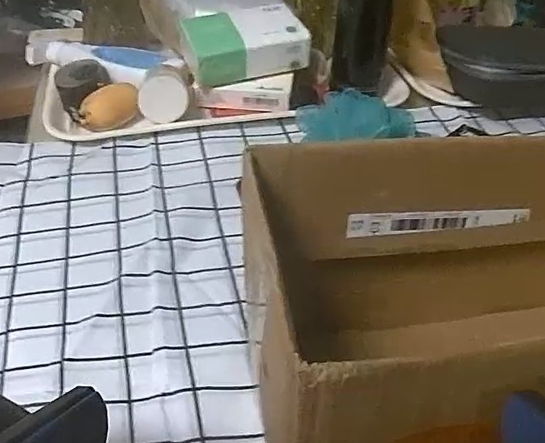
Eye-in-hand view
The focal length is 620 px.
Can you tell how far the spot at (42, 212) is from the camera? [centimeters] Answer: 56.2
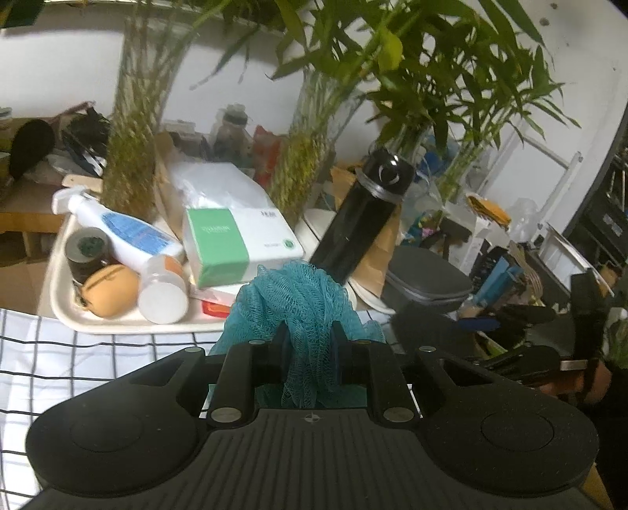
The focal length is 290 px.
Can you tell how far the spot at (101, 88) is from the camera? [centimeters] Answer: 56.7
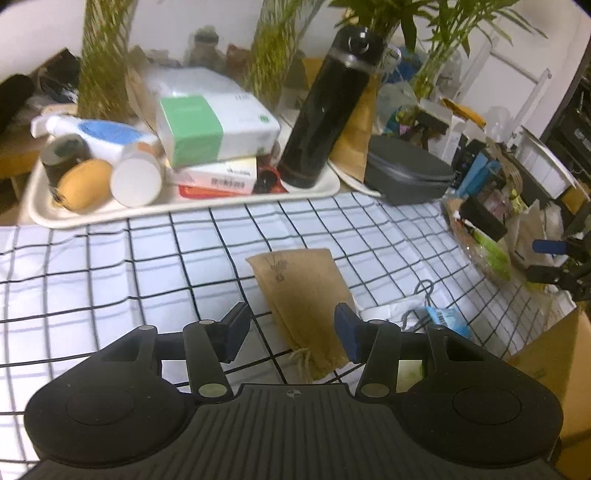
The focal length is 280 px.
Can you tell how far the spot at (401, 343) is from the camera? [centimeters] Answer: 8.6
